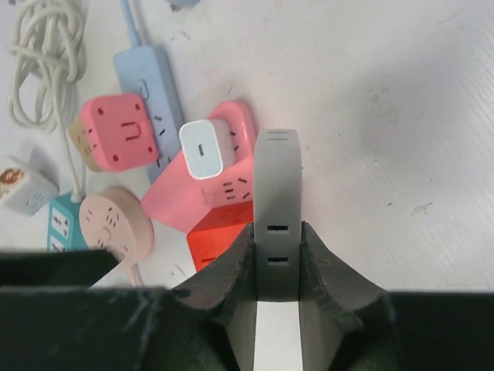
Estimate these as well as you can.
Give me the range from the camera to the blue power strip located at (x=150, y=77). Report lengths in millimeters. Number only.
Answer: 315
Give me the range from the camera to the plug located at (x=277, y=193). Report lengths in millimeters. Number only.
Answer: 113
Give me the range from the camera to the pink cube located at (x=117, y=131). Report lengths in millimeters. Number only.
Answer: 292
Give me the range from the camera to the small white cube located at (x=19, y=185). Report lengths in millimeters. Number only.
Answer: 425
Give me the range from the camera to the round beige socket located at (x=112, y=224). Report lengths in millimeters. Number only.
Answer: 402
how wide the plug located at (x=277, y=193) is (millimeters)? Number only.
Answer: 16
